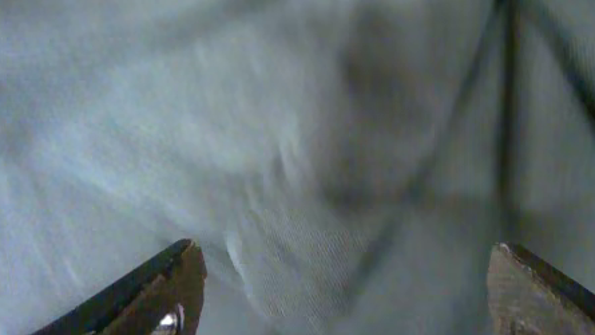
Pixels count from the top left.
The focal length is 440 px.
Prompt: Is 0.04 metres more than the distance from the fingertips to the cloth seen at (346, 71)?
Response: no

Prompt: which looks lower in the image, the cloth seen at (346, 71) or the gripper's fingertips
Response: the gripper's fingertips

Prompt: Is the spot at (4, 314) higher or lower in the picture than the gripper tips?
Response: lower

